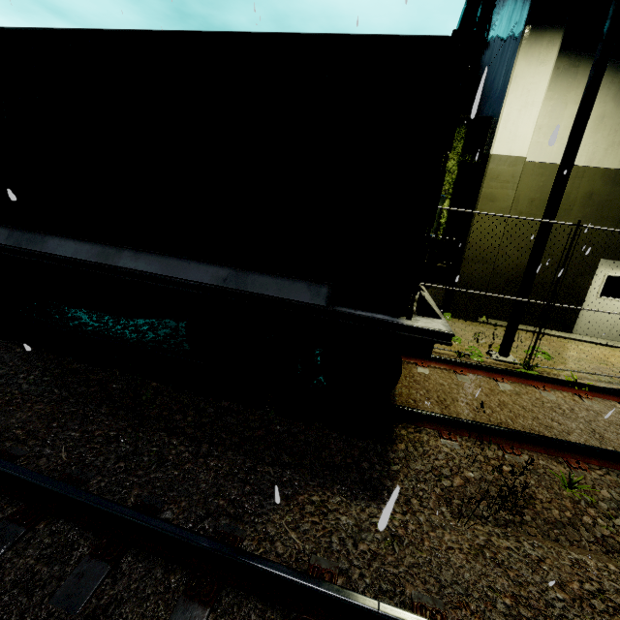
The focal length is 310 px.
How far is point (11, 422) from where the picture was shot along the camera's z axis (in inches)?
125

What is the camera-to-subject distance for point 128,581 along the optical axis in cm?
199

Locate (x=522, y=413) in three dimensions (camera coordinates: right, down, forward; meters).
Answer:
(3.21, 1.56, 4.68)

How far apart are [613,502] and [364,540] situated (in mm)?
2841

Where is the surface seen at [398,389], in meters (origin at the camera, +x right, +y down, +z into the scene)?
(1.40, 1.26, 4.88)

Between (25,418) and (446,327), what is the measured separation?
458cm

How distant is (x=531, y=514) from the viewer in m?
3.01

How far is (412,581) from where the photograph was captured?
2.21 m

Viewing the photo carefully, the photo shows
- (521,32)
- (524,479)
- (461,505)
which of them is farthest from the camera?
(521,32)

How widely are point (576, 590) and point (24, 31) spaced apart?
781cm

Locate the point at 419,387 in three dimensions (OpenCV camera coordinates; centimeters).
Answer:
(178, 126, 502)

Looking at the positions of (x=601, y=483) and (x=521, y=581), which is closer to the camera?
(x=521, y=581)

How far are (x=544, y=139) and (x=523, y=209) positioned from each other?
6.57ft

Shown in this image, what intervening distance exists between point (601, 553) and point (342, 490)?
2.32m

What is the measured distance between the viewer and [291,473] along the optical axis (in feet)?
10.3

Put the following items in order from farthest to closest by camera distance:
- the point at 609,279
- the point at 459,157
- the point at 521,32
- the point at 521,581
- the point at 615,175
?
the point at 459,157
the point at 609,279
the point at 615,175
the point at 521,32
the point at 521,581

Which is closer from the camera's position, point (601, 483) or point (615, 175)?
point (601, 483)

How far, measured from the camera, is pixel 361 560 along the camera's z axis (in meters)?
2.31

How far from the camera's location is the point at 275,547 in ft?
7.55

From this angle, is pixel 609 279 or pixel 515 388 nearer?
pixel 515 388

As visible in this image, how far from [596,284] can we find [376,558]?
458 inches

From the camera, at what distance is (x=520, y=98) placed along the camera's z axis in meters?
8.65

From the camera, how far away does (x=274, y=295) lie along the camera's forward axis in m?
3.56
